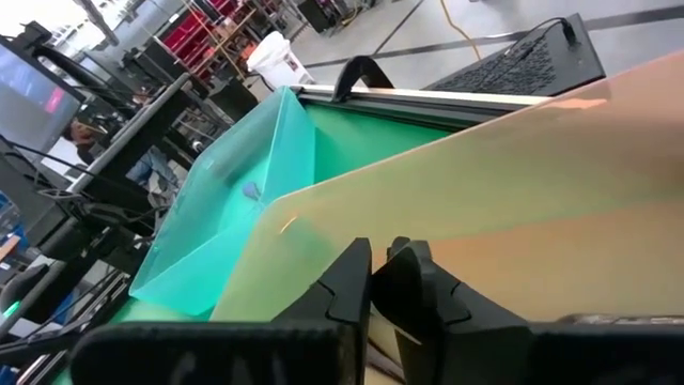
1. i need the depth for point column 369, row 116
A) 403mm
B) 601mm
A) 403mm
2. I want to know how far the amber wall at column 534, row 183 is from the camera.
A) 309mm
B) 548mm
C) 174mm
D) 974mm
C) 174mm
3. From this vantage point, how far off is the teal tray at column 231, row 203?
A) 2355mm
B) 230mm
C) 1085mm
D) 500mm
D) 500mm
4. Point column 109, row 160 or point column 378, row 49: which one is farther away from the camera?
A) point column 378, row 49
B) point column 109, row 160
A) point column 378, row 49
